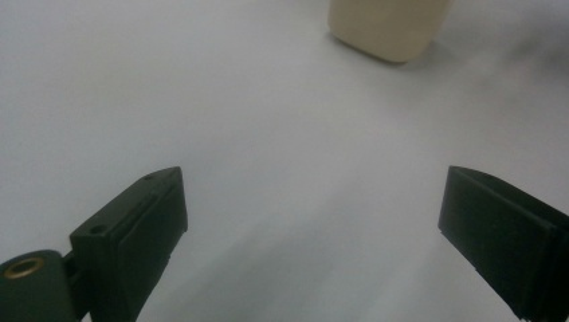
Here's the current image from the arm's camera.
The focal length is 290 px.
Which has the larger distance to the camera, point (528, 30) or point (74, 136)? Point (528, 30)
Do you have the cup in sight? Yes
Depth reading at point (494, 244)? 7.4 cm
